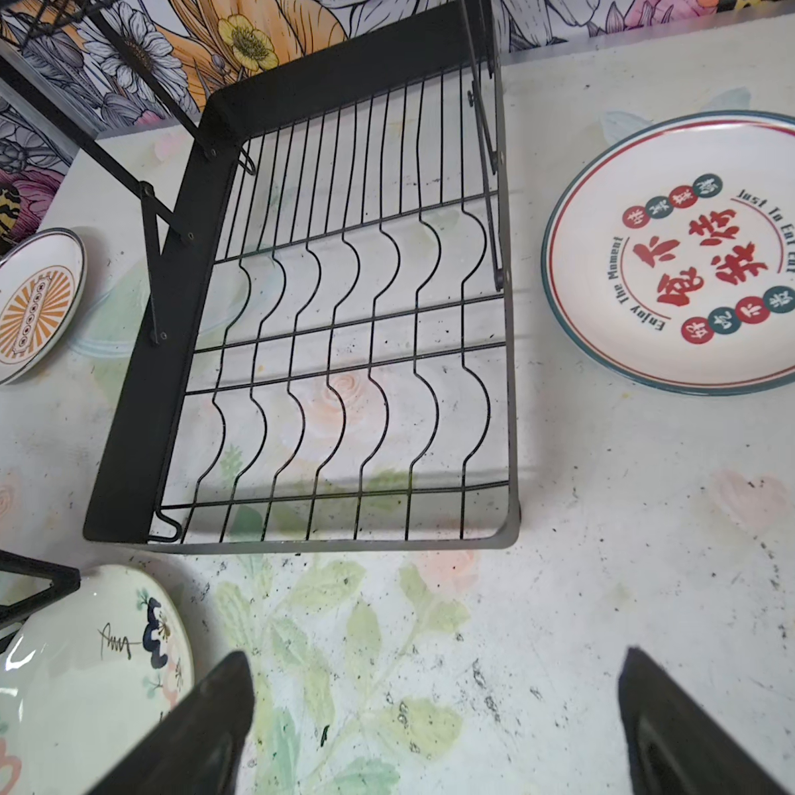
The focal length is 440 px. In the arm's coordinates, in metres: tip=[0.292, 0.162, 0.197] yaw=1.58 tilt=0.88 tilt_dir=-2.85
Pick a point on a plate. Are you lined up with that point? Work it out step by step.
Plate: pixel (727, 238)
Spot straight below the gripper: (532, 630)
Gap right in the image ≈ 0.147 m
Gap up in the image ≈ 0.225 m
Image right, in the arm's axes = (cos(yaw), sin(yaw)) = (cos(1.58), sin(1.58)) = (-0.009, 1.000)
Image up, in the arm's axes = (-sin(yaw), cos(yaw)) = (-1.000, -0.009)
Move = gap right × image right + gap up × image up = 0.147 × (-0.009, 1.000) + 0.225 × (-1.000, -0.009) = (-0.226, 0.145) m
New position = tip + move = (0.292, 0.162) + (-0.226, 0.145) = (0.066, 0.307) m
Length of the move = √((-0.226)² + 0.145²) = 0.269 m
Lined up (within 0.02 m)? 0.269 ≥ 0.02, so no
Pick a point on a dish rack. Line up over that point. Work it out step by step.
Dish rack: pixel (316, 421)
Spot straight below the gripper: (532, 630)
Gap right in the image ≈ -0.155 m
Gap up in the image ≈ 0.139 m
Image right, in the arm's axes = (cos(yaw), sin(yaw)) = (cos(1.58), sin(1.58)) = (-0.009, 1.000)
Image up, in the arm's axes = (-sin(yaw), cos(yaw)) = (-1.000, -0.009)
Move = gap right × image right + gap up × image up = -0.155 × (-0.009, 1.000) + 0.139 × (-1.000, -0.009) = (-0.138, -0.156) m
New position = tip + move = (0.292, 0.162) + (-0.138, -0.156) = (0.154, 0.006) m
Length of the move = √((-0.138)² + (-0.156)²) = 0.208 m
Lined up already (within 0.02 m)? 0.208 ≥ 0.02, so no
